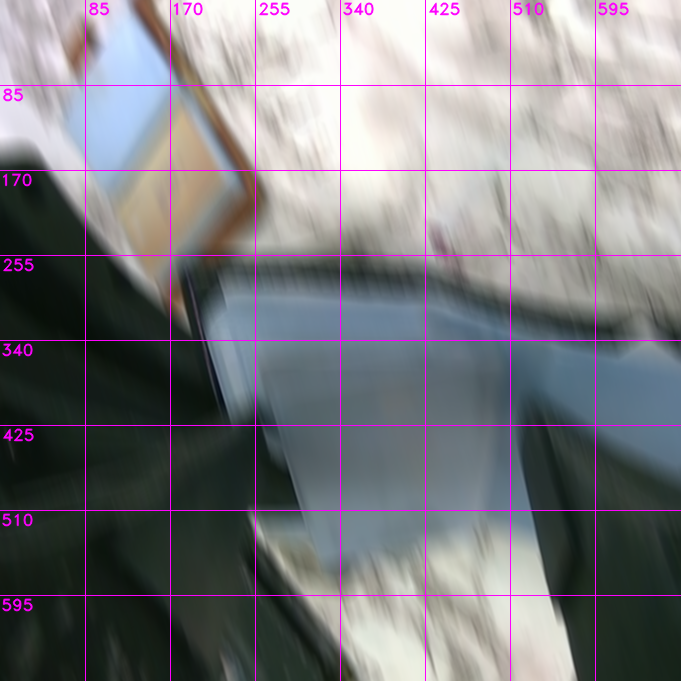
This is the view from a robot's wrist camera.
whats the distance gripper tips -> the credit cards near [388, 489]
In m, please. 0.027 m
